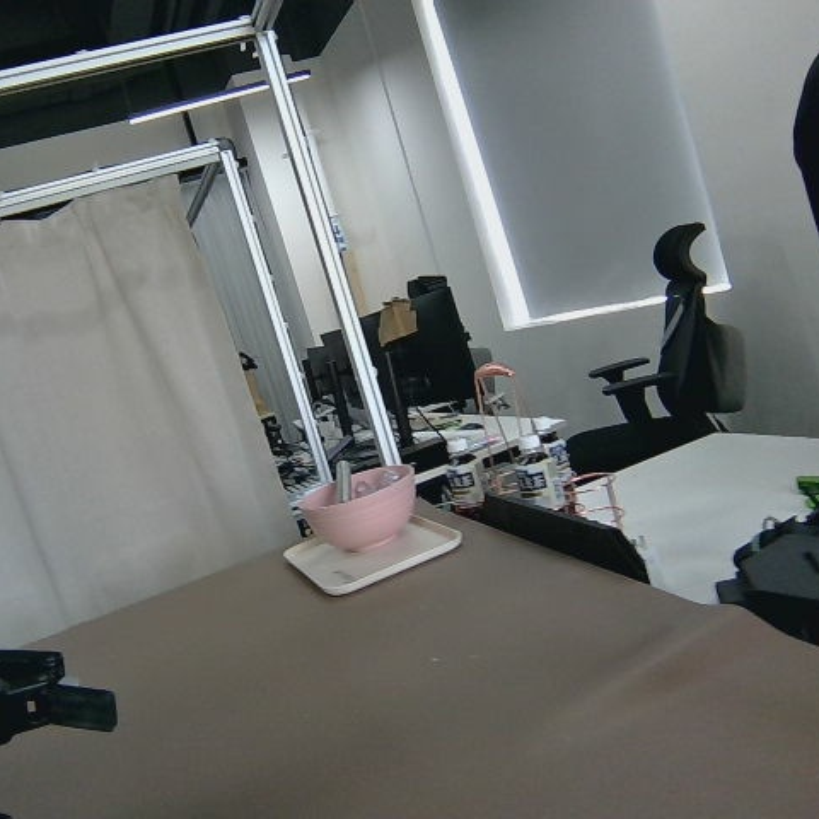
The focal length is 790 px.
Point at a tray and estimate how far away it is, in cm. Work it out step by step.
Position in the image: (342, 572)
Edge pixels: (303, 571), (460, 537)
Size in the image = sqrt((460 - 303)**2 + (571 - 537)**2) = 161 px
Actual size ~ 25.5 cm
Distance = focal length * actual size / size in the image = 790 * 25.5 / 161 = 125.1 cm
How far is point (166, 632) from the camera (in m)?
1.184
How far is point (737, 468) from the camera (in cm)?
140.1
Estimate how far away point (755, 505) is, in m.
1.211
